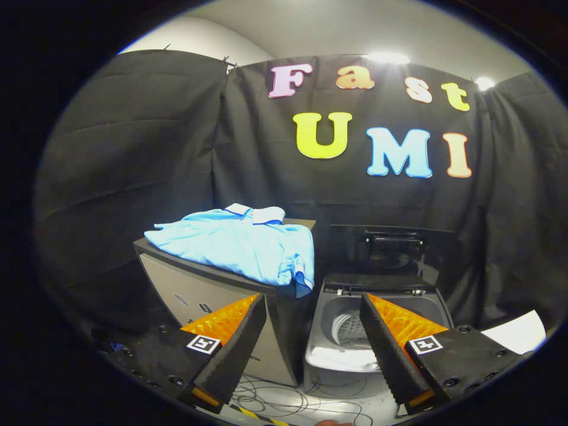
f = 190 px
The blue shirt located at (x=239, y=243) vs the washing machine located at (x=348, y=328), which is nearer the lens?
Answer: the blue shirt
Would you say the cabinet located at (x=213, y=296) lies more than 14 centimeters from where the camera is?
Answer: yes
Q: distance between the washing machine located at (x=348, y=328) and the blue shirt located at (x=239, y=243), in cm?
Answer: 44.1 centimeters
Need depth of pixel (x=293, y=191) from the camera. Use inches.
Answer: 42.4 inches
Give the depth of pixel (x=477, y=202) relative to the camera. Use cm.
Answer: 69.6 centimeters
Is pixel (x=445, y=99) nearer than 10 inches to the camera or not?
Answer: no
